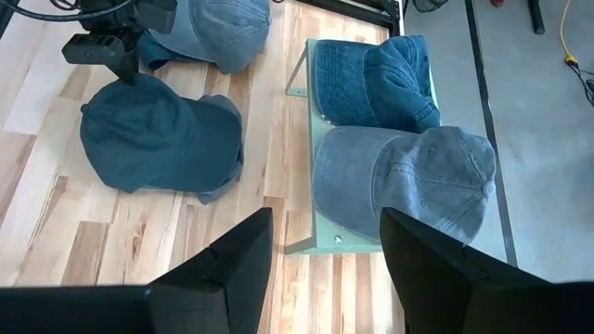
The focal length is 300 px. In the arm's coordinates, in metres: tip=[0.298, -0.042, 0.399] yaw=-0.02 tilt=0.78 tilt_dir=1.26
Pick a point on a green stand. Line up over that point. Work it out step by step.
Green stand: pixel (320, 132)
Where the gripper would land: (238, 271)
Offset right in the picture ≈ 0.089 m
Offset up in the picture ≈ 0.183 m
Picture right, in the arm's axes = (cos(yaw), sin(yaw)) = (cos(-0.02), sin(-0.02)) = (1.000, -0.020)
Picture up, in the arm's axes = (-sin(yaw), cos(yaw)) = (0.020, 1.000)
Move = offset right · picture right + offset up · picture up = 0.089 · (1.000, -0.020) + 0.183 · (0.020, 1.000) = (0.093, 0.181) m
Target = tip + move = (0.298, -0.042) + (0.093, 0.181) = (0.391, 0.139) m
Length of the move = √(0.093² + 0.181²) = 0.203 m
Lined up already (within 0.02 m)? 0.203 ≥ 0.02, so no
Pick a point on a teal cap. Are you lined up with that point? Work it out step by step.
Teal cap: pixel (159, 139)
Where the gripper would land: (238, 271)
Offset right in the picture ≈ -0.133 m
Offset up in the picture ≈ 0.173 m
Picture right, in the arm's axes = (cos(yaw), sin(yaw)) = (cos(-0.02), sin(-0.02)) = (1.000, -0.020)
Picture up, in the arm's axes = (-sin(yaw), cos(yaw)) = (0.020, 1.000)
Move = offset right · picture right + offset up · picture up = -0.133 · (1.000, -0.020) + 0.173 · (0.020, 1.000) = (-0.130, 0.176) m
Target = tip + move = (0.298, -0.042) + (-0.130, 0.176) = (0.168, 0.134) m
Length of the move = √((-0.130)² + 0.176²) = 0.219 m
Lined up (within 0.02 m)? 0.219 ≥ 0.02, so no
